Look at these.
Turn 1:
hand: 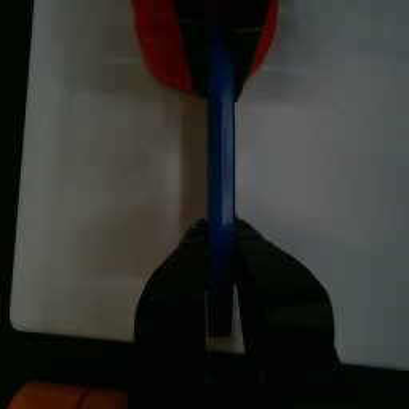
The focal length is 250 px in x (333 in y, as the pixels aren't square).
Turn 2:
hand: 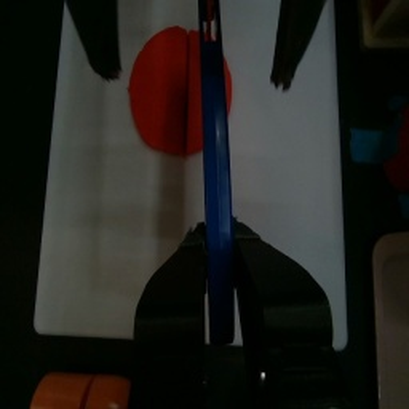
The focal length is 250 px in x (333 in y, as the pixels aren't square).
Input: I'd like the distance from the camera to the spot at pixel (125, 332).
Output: 20.6 cm
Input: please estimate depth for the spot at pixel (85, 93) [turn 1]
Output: 16.5 cm
